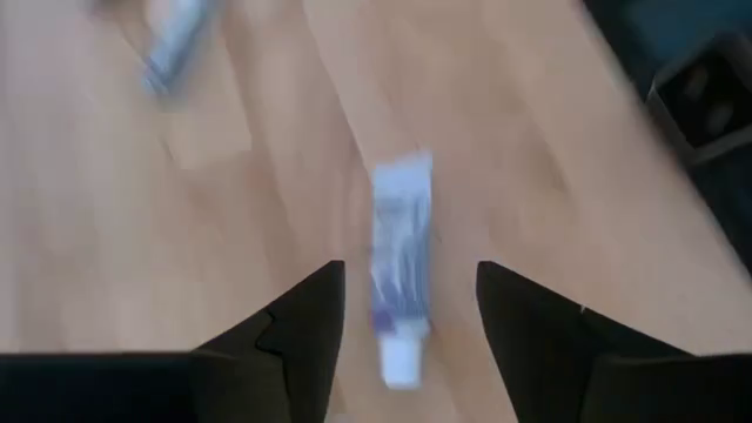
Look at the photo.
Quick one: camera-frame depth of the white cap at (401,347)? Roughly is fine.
approximately 16 cm

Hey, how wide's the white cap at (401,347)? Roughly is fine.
approximately 2 cm

